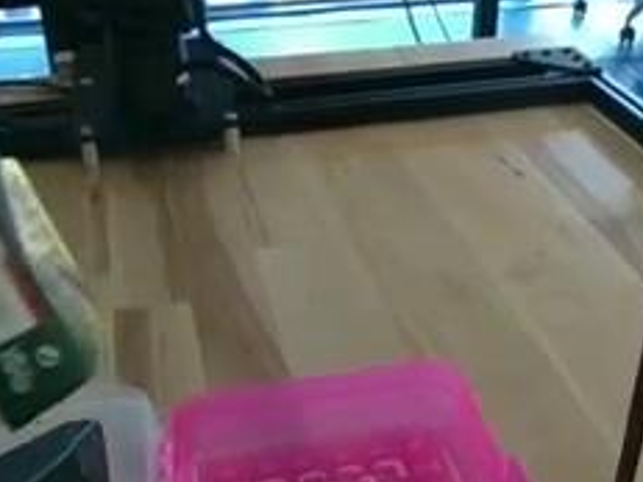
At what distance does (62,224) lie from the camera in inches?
23.84

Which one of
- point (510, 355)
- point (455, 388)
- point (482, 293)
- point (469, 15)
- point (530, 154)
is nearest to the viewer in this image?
point (455, 388)

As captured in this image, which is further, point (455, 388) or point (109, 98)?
point (109, 98)

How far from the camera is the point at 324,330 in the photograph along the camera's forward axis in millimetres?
496

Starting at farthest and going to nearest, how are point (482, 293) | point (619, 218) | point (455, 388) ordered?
point (619, 218) → point (482, 293) → point (455, 388)

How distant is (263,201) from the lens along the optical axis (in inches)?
24.75

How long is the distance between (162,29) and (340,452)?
1.300 feet

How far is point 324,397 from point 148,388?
3.95 inches

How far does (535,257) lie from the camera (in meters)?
0.558

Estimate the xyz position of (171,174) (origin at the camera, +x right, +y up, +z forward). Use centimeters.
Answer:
(-10.8, 4.7, 66.5)

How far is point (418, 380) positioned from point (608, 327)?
0.141 meters

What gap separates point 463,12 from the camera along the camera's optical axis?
11.487 ft

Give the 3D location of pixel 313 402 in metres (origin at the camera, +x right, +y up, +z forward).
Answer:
(-0.003, -0.074, 0.408)

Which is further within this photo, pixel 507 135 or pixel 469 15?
pixel 469 15

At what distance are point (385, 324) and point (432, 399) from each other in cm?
9.7

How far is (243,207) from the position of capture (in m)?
0.621

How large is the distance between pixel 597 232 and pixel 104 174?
351mm

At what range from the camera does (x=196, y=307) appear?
518 millimetres

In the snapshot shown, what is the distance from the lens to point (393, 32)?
3358 millimetres

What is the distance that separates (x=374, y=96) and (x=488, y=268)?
25.4 cm

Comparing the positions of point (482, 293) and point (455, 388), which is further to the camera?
point (482, 293)

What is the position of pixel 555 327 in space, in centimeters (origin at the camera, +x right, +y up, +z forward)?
(13.0, -4.8, 49.3)

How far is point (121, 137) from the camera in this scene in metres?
0.697
